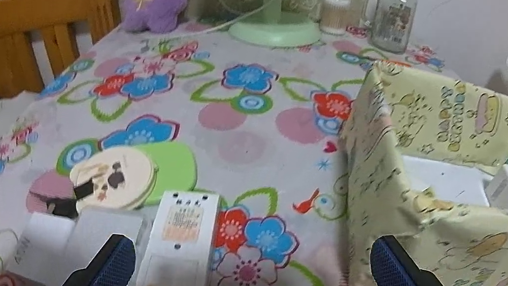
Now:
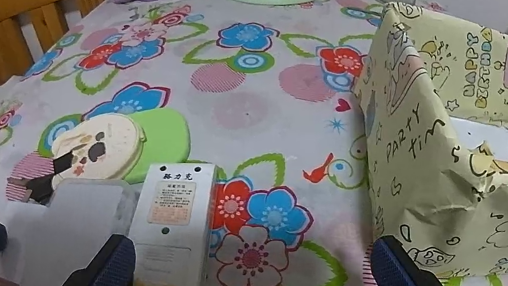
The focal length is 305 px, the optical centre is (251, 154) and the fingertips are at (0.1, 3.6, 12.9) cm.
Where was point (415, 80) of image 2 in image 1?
[383, 135]
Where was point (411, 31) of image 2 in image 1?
[391, 87]
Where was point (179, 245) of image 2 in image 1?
[189, 258]
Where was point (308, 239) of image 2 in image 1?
[294, 259]
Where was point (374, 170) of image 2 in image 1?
[351, 204]
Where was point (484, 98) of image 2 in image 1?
[457, 143]
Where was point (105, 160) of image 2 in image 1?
[124, 188]
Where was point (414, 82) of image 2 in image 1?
[383, 137]
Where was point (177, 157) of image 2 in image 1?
[186, 186]
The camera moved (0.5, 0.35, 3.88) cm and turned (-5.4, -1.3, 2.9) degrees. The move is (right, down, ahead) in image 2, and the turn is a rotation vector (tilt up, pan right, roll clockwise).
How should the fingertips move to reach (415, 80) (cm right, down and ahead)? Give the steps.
In image 1: (383, 135)
Lens distortion: too large to triangulate
Depth by eye ≈ 11.7 cm
Right of the camera ≈ 7.2 cm
Down from the camera ≈ -3.2 cm
Offset = (right, down, depth) - fingertips = (7.2, -3.2, 11.7) - (0.1, 3.6, 12.9) = (7.1, -6.8, -1.2) cm
Between the fingers? no
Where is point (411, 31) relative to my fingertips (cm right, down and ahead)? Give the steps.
In image 1: (391, 87)
Lens distortion: too large to triangulate
Depth by eye ≈ 18.3 cm
Right of the camera ≈ 11.4 cm
Down from the camera ≈ -8.7 cm
Offset = (right, down, depth) - fingertips = (11.4, -8.7, 18.3) - (0.1, 3.6, 12.9) = (11.3, -12.3, 5.4) cm
Between the fingers? no
